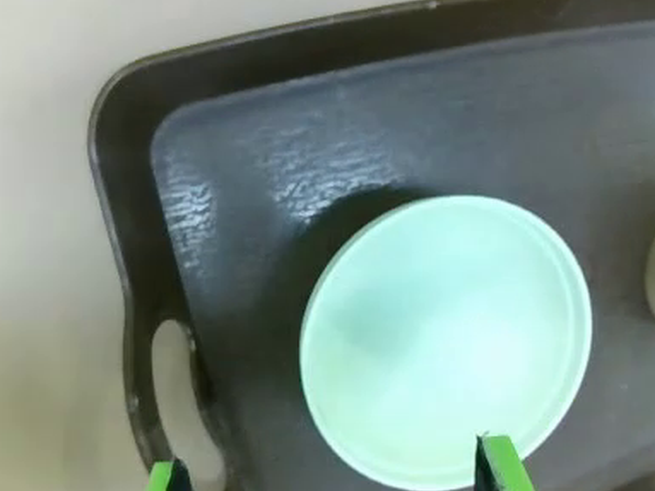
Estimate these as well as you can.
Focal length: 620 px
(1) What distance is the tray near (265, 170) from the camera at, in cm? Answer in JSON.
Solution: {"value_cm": 25.5}
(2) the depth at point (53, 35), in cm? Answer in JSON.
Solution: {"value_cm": 22.2}
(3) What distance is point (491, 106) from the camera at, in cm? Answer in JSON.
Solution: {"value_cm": 27.6}
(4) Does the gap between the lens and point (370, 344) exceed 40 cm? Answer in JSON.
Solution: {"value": false}
